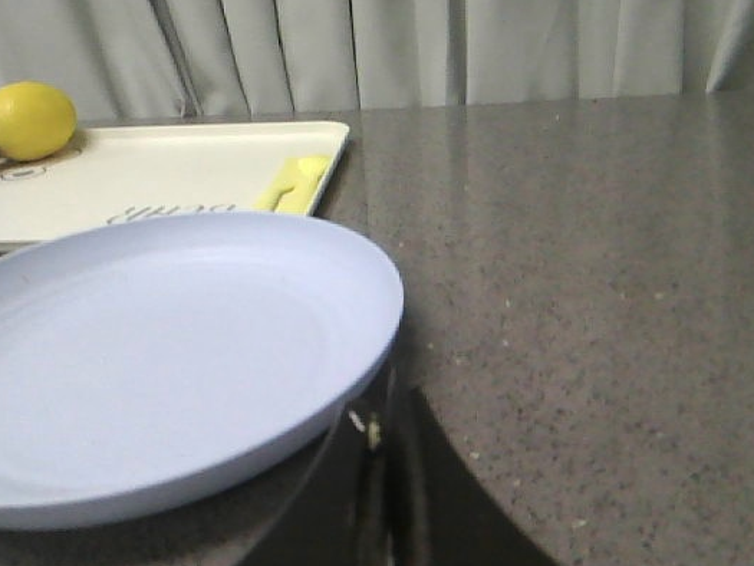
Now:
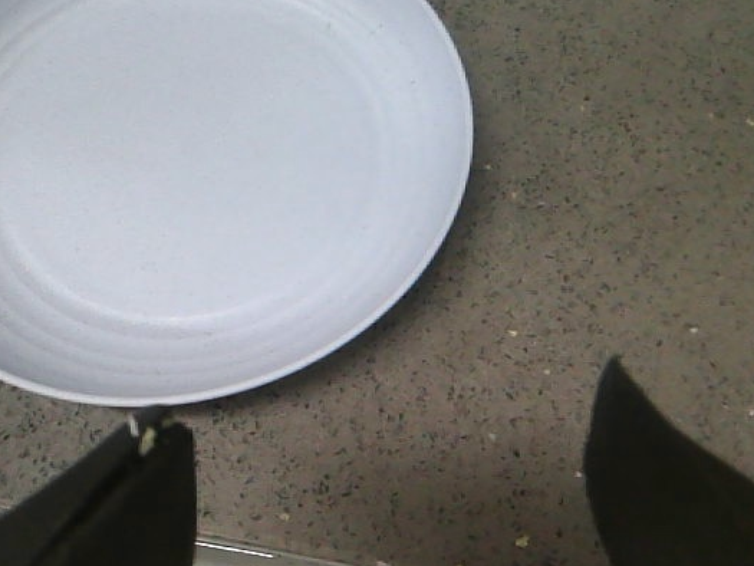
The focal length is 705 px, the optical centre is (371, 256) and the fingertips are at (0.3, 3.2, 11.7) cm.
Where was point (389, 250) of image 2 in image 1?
[339, 391]
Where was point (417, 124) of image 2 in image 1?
[360, 316]
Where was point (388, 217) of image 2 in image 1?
[338, 377]
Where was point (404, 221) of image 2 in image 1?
[352, 373]
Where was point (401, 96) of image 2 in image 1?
[346, 304]
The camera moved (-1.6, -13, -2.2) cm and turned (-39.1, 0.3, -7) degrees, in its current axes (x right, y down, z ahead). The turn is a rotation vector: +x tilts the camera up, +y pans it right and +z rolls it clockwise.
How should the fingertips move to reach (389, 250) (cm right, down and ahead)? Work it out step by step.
In image 1: (339, 391)
Lens distortion: small
With the camera's turn undone = (339, 391) rotated by (39.1, -0.3, 7) degrees = (346, -128)
Disparity in y = -128 - 250 = -378 px
Pixels from centre = -128 - 256 = -384 px
Depth = (focal length * move down - pixels from centre * move ahead) / disparity = (705 * (-13) - (-384) * (-2.2)) / (-378) = (-9165 - 844.8) / (-378) = -10009.8 / (-378) = 26.5 cm
Right of the camera = (x - centre x) * depth / focal length = (389 - 371) * 26.5 / 705 = 0.7 cm
Down from the camera = (y - centre y) * depth / focal length = (250 - 256) * 26.5 / 705 = -0.2 cm
Offset = (right, down, depth) - fingertips = (0.7, -0.2, 26.5) - (0.3, 3.2, 11.7) = (0.4, -3.4, 14.8) cm
Between the fingers? no
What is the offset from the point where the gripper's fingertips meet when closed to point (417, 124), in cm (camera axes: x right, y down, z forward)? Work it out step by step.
In image 1: (360, 316)
Lens distortion: small
With the camera's turn undone = (360, 316) rotated by (39.1, -0.3, 7) degrees = (379, -225)
Disparity in y = -225 - 124 = -349 px
Pixels from centre = -225 - 256 = -481 px
Depth = (focal length * move down - pixels from centre * move ahead) / disparity = (705 * (-13) - (-481) * (-2.2)) / (-349) = (-9165 - 1058.2) / (-349) = -10223.2 / (-349) = 29.3 cm
Right of the camera = (x - centre x) * depth / focal length = (417 - 371) * 29.3 / 705 = 1.9 cm
Down from the camera = (y - centre y) * depth / focal length = (124 - 256) * 29.3 / 705 = -5.5 cm
Offset = (right, down, depth) - fingertips = (1.9, -5.5, 29.3) - (0.3, 3.2, 11.7) = (1.6, -8.7, 17.6) cm
Between the fingers? no
